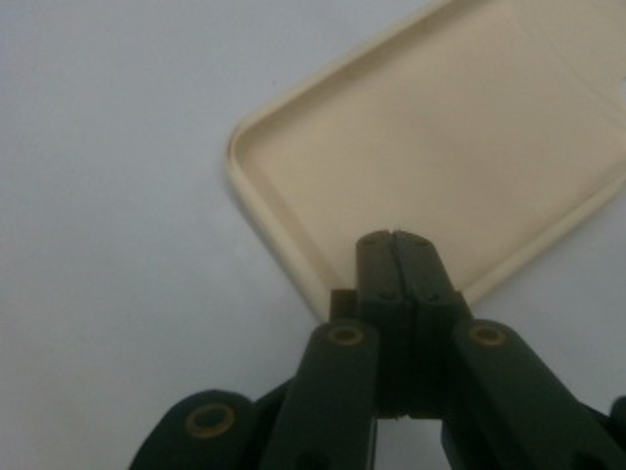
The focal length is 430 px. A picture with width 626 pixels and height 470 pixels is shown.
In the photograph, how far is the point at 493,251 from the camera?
0.400ft

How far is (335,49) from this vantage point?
0.474 feet

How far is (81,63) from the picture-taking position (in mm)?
149

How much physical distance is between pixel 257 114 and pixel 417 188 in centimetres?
5.4

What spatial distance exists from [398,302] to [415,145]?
0.237 ft

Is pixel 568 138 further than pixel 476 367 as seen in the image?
Yes

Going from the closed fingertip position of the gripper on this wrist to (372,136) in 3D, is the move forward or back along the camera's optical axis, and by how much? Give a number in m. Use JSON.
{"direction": "forward", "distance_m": 0.023}

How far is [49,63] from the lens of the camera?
0.150m

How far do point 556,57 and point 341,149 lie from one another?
0.081m

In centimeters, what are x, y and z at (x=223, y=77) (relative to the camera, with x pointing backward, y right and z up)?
(-14.4, -2.9, 5.2)

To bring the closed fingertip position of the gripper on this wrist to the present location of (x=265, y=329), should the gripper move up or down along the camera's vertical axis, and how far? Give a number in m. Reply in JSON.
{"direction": "down", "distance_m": 0.020}

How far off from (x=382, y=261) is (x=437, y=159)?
0.056m

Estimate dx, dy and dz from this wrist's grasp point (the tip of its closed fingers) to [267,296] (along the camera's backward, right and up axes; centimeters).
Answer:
(-1.4, -3.2, -1.1)

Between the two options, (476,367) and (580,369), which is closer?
(476,367)

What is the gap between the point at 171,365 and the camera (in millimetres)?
122

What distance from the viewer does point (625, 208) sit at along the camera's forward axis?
0.123 metres

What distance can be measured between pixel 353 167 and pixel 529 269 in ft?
0.201

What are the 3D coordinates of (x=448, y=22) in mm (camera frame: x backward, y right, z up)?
(-141, 47, 73)

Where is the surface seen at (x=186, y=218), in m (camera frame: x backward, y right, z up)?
(-0.133, -0.038, 0.005)

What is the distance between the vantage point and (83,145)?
141 millimetres

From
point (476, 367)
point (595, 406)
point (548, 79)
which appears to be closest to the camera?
point (476, 367)

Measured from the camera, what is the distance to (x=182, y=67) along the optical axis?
0.479 ft

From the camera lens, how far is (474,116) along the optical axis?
0.133 metres

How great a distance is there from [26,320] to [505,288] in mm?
138

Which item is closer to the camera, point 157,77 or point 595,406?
point 595,406

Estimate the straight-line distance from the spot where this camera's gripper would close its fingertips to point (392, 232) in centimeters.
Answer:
1.5

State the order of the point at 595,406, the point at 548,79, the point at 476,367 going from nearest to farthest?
the point at 476,367, the point at 595,406, the point at 548,79
